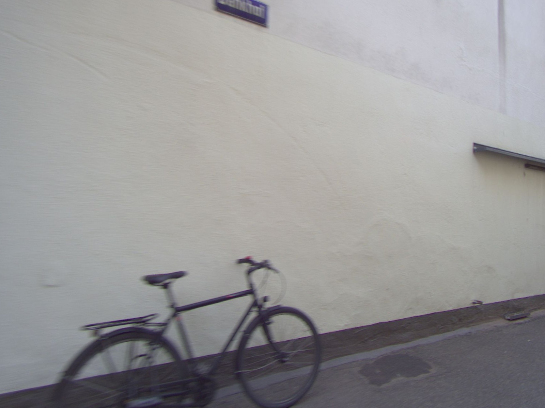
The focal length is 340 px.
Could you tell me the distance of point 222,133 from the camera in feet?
8.86

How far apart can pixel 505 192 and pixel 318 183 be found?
11.2 feet

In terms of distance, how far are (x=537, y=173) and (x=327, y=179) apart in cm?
432

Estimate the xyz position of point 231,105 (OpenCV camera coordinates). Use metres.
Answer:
(-0.33, -0.77, 2.73)

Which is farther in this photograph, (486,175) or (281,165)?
(486,175)

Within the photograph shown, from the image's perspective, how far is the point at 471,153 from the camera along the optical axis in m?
4.45

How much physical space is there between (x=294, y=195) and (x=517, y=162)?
13.4 ft

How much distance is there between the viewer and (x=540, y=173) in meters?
5.39

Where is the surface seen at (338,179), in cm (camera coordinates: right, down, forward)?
(64, -23, 328)

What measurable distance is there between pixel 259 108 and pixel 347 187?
3.85 ft

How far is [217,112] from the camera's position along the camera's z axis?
2.69m

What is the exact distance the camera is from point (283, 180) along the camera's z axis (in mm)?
2989

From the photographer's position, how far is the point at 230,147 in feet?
9.01

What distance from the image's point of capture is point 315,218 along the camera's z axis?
3.17 metres

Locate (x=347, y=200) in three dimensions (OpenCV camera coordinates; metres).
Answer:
(0.75, -0.03, 3.36)

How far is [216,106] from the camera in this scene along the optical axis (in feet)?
8.78

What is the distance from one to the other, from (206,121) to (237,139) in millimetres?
284

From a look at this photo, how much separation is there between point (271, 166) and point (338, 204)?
0.83 metres

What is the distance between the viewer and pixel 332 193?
10.7 ft
